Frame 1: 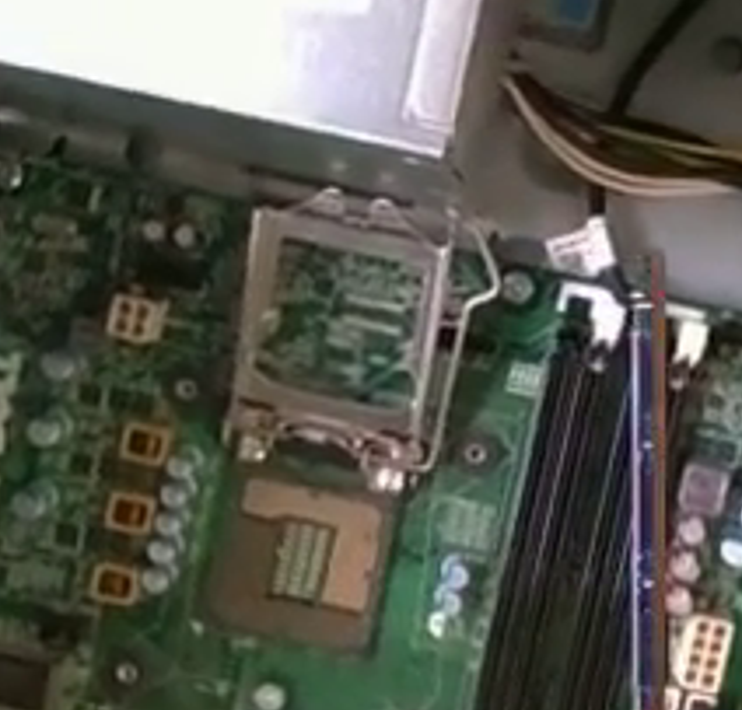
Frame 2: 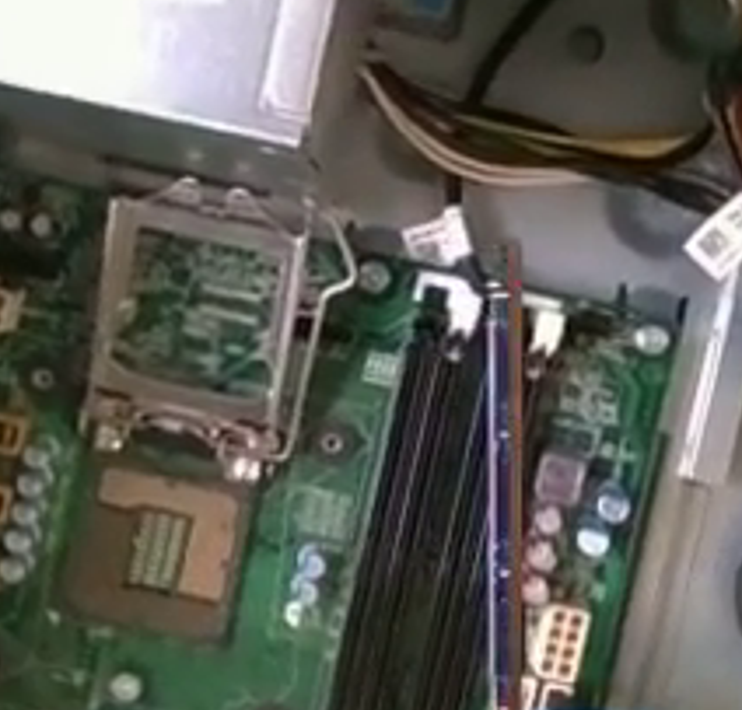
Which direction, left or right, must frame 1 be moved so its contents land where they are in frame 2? Left.
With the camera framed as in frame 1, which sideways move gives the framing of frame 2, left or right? Right.
